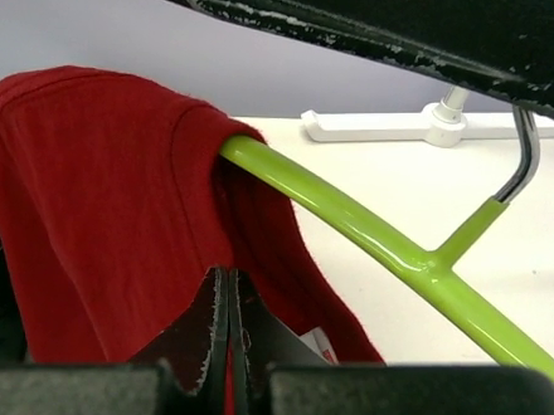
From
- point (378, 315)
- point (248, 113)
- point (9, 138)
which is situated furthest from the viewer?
point (248, 113)

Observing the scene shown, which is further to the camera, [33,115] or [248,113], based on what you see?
[248,113]

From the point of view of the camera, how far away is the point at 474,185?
0.591 metres

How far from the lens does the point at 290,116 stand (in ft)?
2.229

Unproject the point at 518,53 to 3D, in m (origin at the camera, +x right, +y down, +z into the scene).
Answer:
(0.039, -0.025, 0.084)

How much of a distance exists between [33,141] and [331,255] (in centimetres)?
32.4

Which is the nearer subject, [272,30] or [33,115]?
[272,30]

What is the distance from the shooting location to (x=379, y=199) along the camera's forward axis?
21.42 inches

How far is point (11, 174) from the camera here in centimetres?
23.5

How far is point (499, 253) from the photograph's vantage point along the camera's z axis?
1.691ft

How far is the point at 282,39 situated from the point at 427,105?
0.233 meters

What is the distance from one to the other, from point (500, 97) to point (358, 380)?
71 millimetres

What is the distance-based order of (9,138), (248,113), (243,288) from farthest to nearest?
1. (248,113)
2. (9,138)
3. (243,288)

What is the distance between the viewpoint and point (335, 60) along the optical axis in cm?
63.6

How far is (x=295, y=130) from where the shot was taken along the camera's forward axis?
1.999 ft

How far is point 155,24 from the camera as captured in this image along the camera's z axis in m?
0.565

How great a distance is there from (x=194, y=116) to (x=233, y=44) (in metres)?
0.479

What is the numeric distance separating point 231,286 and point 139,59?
533 mm

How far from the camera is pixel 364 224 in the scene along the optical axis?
0.397 feet

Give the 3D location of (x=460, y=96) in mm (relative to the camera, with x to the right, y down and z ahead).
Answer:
(217, -133, 608)

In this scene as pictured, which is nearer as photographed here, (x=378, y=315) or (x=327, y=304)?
(x=327, y=304)

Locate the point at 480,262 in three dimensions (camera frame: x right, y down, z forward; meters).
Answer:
(0.199, 0.054, 0.502)

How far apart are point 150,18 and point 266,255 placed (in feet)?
1.575
